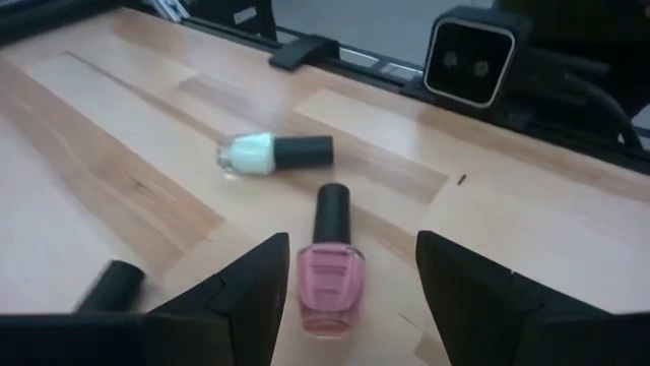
Prompt: In which direction and by how much should the end effector translate sideways to align with the pink nail polish bottle (cm)? No need to be exact. Tell me briefly.
Response: About 1 cm to the left.

Prompt: Looking at the wrist camera feed, what's the up/down separation between the pink nail polish bottle and the gripper's pointing line (cm)? No need to be exact. Tell me briefly.
Response: A correction of 1 cm down.

Prompt: How far forward, along the gripper's axis, is the black cap @ (332, 203) from the tips of the jaws (cm)? No need to be exact. Tell me briefly.
Response: 3 cm more.

